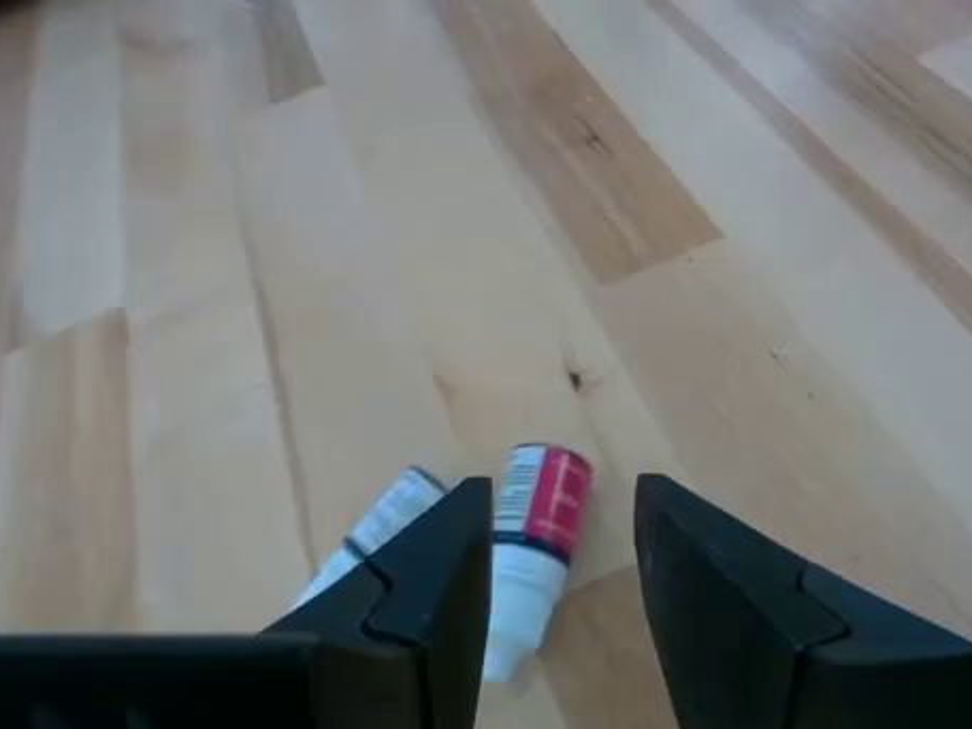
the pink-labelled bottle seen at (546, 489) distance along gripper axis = 3.1 centimeters
